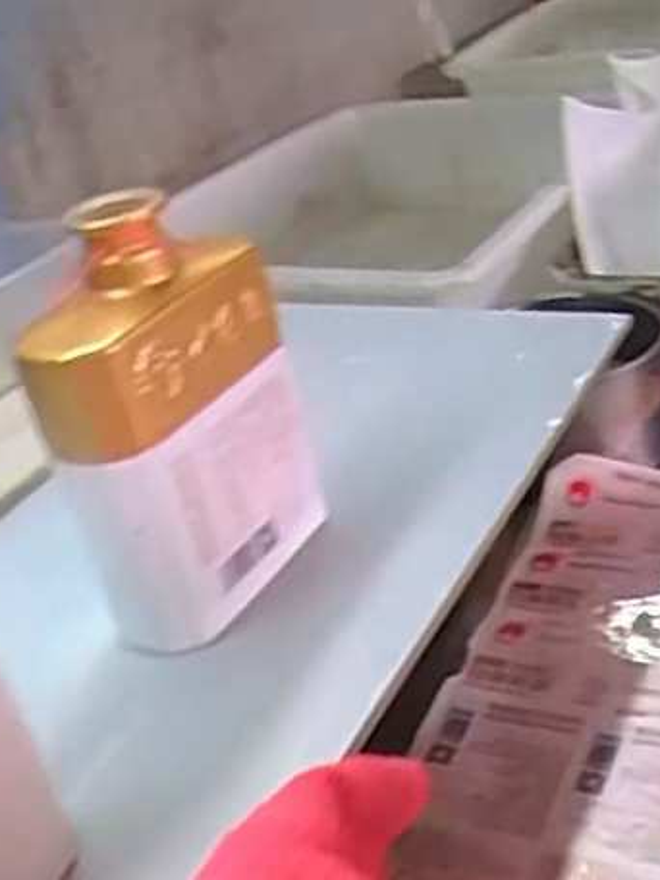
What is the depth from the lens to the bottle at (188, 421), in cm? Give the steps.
Edge pixels: (106, 193), (218, 634)
Real span across the line of sight ≈ 18.3 cm
Span in the image = √((218 - 106)² + (634 - 193)²) = 455 px
Focal length ≈ 1140 px
Distance = focal length × real span / span in the image = 1140 × 18.3 / 455 = 45.9 cm
